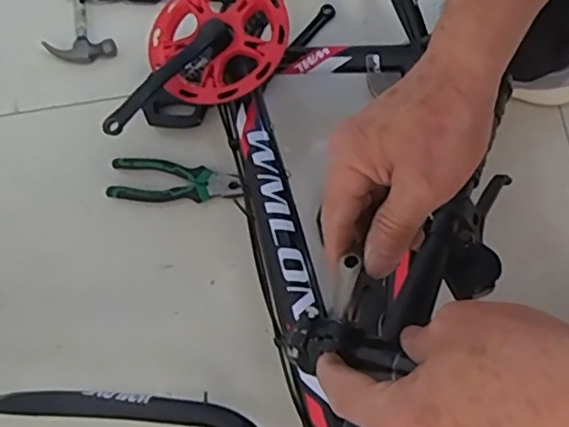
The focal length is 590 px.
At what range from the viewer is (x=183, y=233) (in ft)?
2.535

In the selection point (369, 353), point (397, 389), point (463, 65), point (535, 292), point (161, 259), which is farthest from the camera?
point (161, 259)

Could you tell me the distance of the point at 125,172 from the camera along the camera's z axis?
0.790 m

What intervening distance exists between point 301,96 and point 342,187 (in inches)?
18.34

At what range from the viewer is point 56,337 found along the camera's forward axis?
0.742 meters

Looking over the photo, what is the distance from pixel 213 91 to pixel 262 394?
0.355 metres

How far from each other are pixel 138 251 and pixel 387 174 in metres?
0.514

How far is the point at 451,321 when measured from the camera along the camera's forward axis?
262mm

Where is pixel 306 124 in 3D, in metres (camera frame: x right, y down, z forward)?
(0.031, -0.119, 0.792)

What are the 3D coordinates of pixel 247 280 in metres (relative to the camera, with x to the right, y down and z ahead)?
(-0.043, 0.082, 0.747)

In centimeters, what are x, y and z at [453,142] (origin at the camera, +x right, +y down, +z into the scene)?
(8.8, -3.7, 30.2)

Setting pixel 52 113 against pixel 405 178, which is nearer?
pixel 405 178

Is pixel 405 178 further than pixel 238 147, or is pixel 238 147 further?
pixel 238 147

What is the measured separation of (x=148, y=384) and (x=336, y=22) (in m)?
0.533

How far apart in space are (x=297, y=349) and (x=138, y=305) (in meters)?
0.436

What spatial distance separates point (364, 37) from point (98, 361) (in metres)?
0.540

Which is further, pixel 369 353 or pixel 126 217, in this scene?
pixel 126 217

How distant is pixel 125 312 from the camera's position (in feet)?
2.469

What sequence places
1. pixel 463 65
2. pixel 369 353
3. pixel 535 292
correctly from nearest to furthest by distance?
pixel 463 65, pixel 369 353, pixel 535 292

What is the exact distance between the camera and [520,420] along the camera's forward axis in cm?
22.0

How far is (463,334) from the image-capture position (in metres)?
0.247

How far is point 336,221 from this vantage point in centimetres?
34.4

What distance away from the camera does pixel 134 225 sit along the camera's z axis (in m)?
0.777
